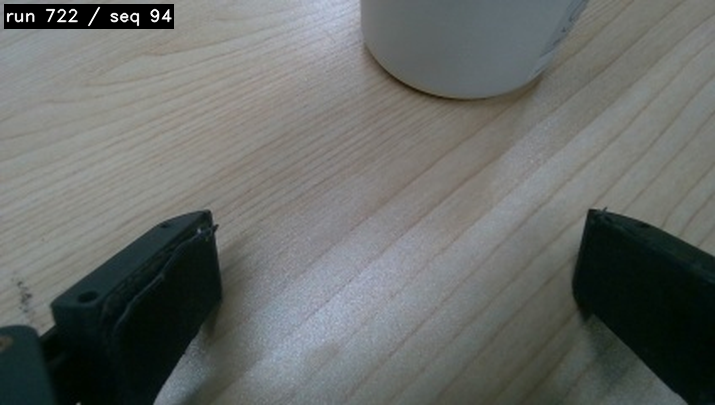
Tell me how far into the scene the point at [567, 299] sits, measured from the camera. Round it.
10 cm
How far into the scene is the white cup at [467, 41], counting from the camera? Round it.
11 cm
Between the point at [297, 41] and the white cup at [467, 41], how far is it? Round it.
7 cm
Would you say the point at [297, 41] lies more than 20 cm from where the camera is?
No
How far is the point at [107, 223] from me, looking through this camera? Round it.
11 cm
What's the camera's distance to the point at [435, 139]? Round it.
12 cm
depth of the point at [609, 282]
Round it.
8 cm
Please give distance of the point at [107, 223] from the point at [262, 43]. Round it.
8 cm
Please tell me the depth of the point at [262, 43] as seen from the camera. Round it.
14 cm
